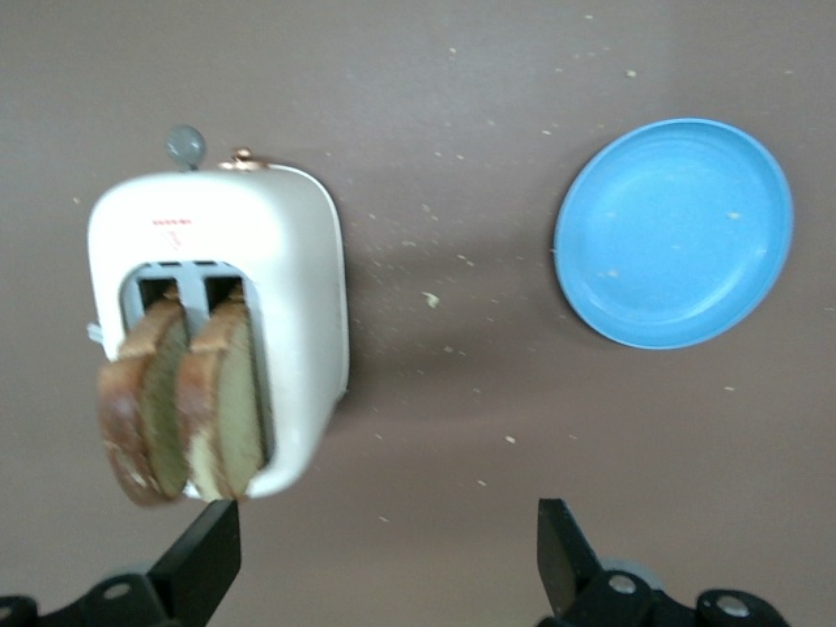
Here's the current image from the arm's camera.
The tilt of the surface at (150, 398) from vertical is 1°.
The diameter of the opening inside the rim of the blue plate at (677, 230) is 19cm.
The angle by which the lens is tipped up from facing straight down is 16°.
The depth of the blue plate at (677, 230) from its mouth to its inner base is 2cm.
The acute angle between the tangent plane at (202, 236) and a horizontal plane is 1°.
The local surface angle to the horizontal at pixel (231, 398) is 86°.
